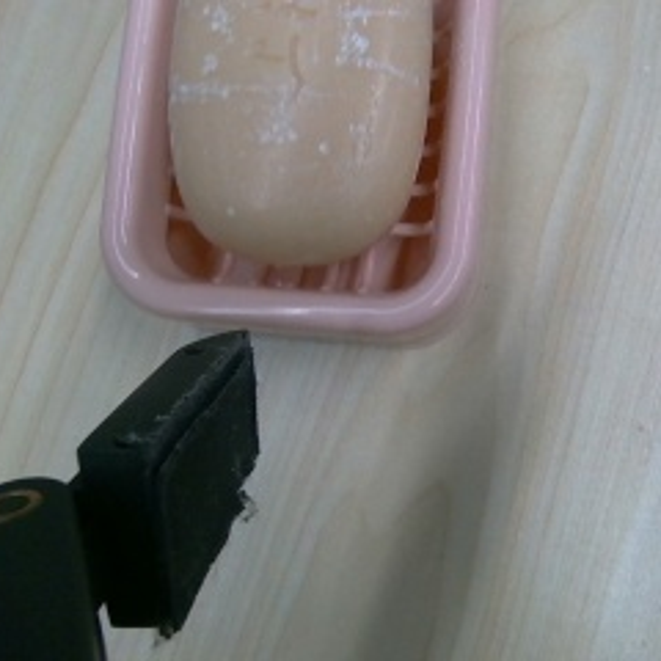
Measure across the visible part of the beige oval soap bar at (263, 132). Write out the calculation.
True span ≈ 5.4 cm
Endpoints: (172, 132), (422, 132)
Span in pixels = 422 - 172 = 250 px
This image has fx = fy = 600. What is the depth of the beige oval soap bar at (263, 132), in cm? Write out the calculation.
Depth = focal length * true span / span in pixels = 600 * 5.4 / 250 = 13.0 cm
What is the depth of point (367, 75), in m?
0.120
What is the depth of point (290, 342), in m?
0.161
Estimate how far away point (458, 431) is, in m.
0.156
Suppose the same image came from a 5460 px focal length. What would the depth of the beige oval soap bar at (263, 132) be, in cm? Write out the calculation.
Depth = focal length * true span / span in pixels = 5460 * 5.4 / 250 = 117.9 cm
